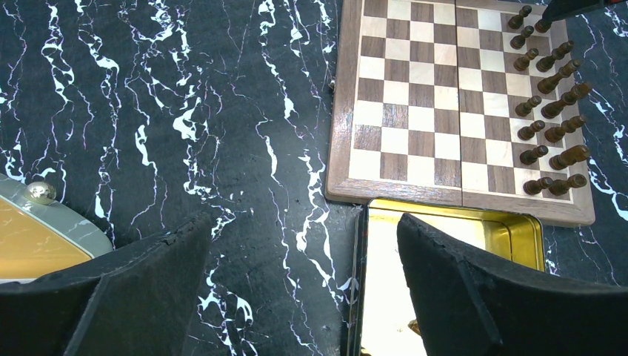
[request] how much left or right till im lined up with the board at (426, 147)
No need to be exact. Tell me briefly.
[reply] Roughly 5 inches right for the board.
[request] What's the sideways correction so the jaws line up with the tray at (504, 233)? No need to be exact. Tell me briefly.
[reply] Estimate: 8 inches right.
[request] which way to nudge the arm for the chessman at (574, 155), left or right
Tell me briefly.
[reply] right
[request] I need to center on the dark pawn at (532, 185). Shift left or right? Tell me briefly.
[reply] The dark pawn at (532, 185)? right.
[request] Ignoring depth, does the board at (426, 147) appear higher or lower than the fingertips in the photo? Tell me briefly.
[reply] The board at (426, 147) is higher in the photo.
